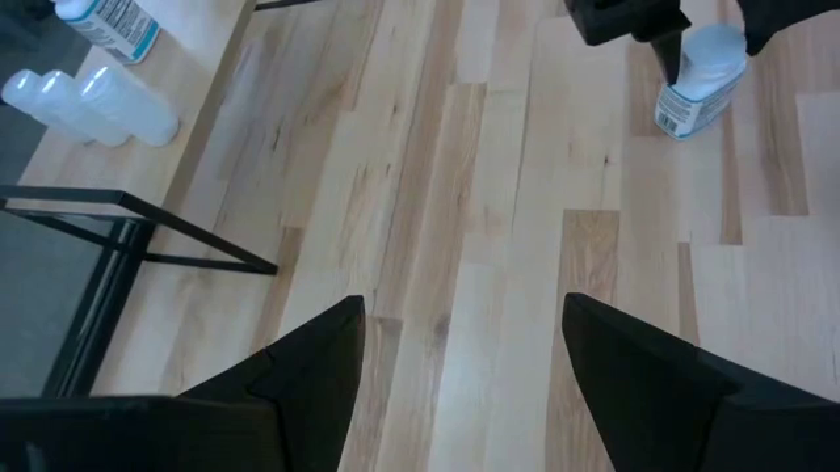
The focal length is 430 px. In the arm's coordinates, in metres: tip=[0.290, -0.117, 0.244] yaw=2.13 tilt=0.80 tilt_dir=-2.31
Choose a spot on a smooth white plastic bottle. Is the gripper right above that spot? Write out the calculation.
Smooth white plastic bottle: pixel (57, 98)
Spot straight below the gripper: (528, 389)
Error right in the picture ~ -0.321 m
Error up in the picture ~ 0.206 m
Picture right, in the arm's axes = (cos(yaw), sin(yaw)) = (cos(2.13), sin(2.13)) = (-0.531, 0.848)
Picture up, in the arm's axes = (-sin(yaw), cos(yaw)) = (-0.848, -0.531)
Move = error right * picture right + error up * picture up = -0.321 * (-0.531, 0.848) + 0.206 * (-0.848, -0.531) = (-0.004, -0.382) m
Target = tip + move = (0.290, -0.117) + (-0.004, -0.382) = (0.286, -0.499) m
Distance to move = sqrt((-0.004)**2 + (-0.382)**2) = 0.382 m
Lined up (within 0.02 m)? 0.382 >= 0.02, so no
